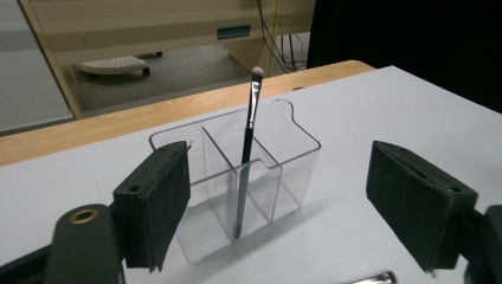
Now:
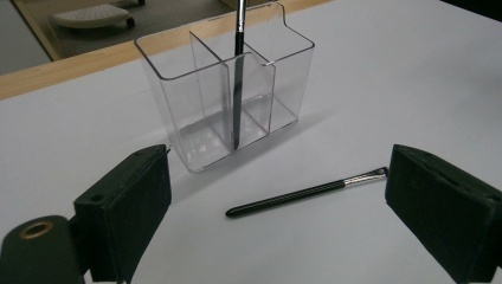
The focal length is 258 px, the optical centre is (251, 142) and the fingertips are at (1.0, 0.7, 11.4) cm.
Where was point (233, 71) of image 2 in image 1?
[240, 176]
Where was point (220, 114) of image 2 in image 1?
[224, 196]
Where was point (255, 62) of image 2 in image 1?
[262, 165]
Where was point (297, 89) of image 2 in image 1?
[303, 173]
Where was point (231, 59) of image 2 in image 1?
[240, 167]
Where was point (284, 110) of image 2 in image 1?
[288, 196]
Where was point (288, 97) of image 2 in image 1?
[293, 181]
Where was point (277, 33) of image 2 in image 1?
[285, 127]
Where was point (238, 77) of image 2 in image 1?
[245, 179]
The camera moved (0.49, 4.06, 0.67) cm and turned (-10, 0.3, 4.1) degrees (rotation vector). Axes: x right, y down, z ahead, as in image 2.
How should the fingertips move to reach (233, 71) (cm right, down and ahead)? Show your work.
Same point in image 1: (240, 176)
Lens distortion: small
With the camera's turn undone = (240, 176) rotated by (10, -0.3, -4.1) degrees = (240, 132)
Disparity in y = 132 - 71 = 61 px
Pixels from centre = 132 - 142 = -10 px
Depth = (focal length * move down - pixels from centre * move ahead) / disparity = (258 * 4.06 - (-10) * 0.67) / 61 = (1047.48 - (-6.7)) / 61 = 1054.18 / 61 = 17.3 cm
Right of the camera = (x - centre x) * depth / focal length = (233 - 251) * 17.3 / 258 = -1.2 cm
Down from the camera = (y - centre y) * depth / focal length = (71 - 142) * 17.3 / 258 = -4.8 cm
Offset = (right, down, depth) - fingertips = (-1.2, -4.8, 17.3) - (1.0, 0.7, 11.4) = (-2.2, -5.5, 5.9) cm
Between the fingers? no
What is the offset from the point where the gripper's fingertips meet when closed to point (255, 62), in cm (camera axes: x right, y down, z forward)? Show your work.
Same point in image 1: (262, 165)
Lens distortion: small
With the camera's turn undone = (262, 165) rotated by (10, -0.3, -4.1) degrees = (261, 119)
Disparity in y = 119 - 62 = 57 px
Pixels from centre = 119 - 142 = -23 px
Depth = (focal length * move down - pixels from centre * move ahead) / disparity = (258 * 4.06 - (-23) * 0.67) / 57 = (1047.48 - (-15.41)) / 57 = 1062.89 / 57 = 18.6 cm
Right of the camera = (x - centre x) * depth / focal length = (255 - 251) * 18.6 / 258 = 0.3 cm
Down from the camera = (y - centre y) * depth / focal length = (62 - 142) * 18.6 / 258 = -5.8 cm
Offset = (right, down, depth) - fingertips = (0.3, -5.8, 18.6) - (1.0, 0.7, 11.4) = (-0.7, -6.5, 7.2) cm
Between the fingers? no
